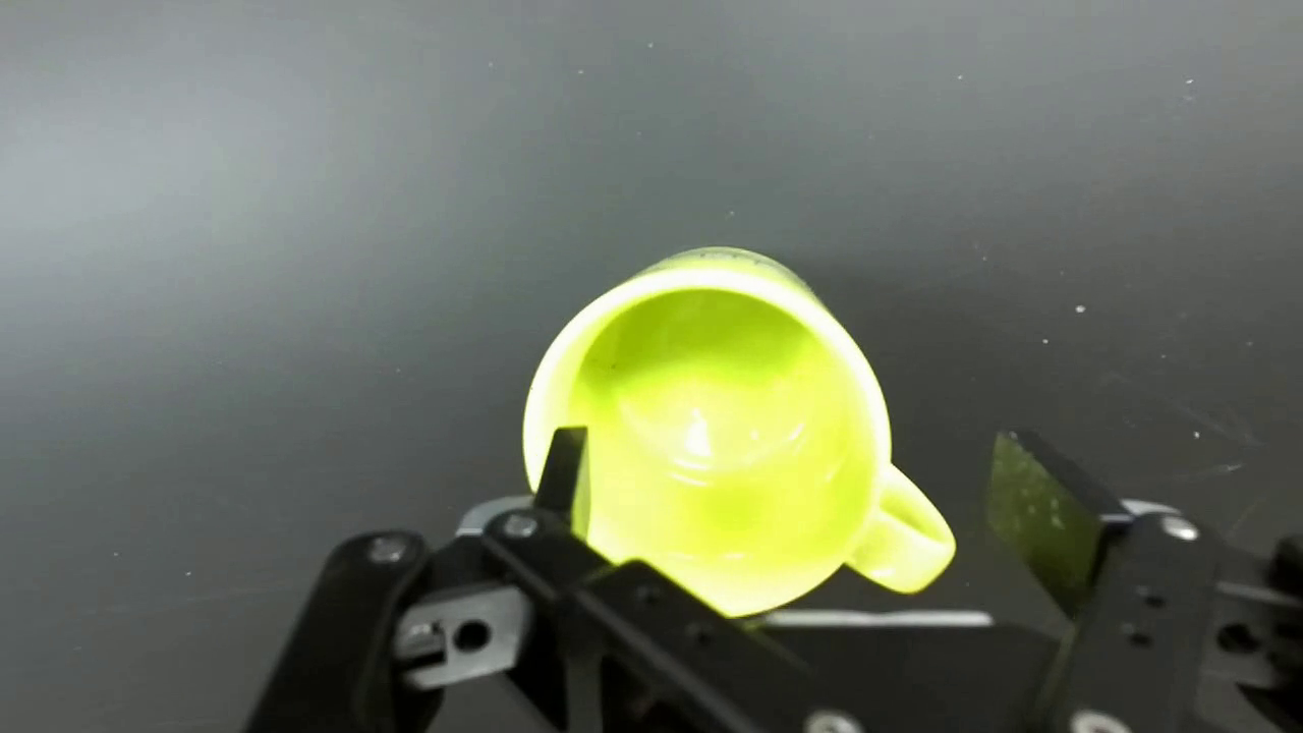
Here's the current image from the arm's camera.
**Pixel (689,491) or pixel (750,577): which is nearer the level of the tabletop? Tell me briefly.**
It's pixel (689,491).

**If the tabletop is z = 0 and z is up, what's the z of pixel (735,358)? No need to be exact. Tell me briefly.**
It's 0.02 metres up.

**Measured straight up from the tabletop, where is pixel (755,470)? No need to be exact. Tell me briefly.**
Its height is 0.04 metres.

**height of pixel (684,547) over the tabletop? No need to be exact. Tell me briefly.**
It's 0.07 metres up.

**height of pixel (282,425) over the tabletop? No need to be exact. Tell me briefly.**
Its height is 0.00 metres.

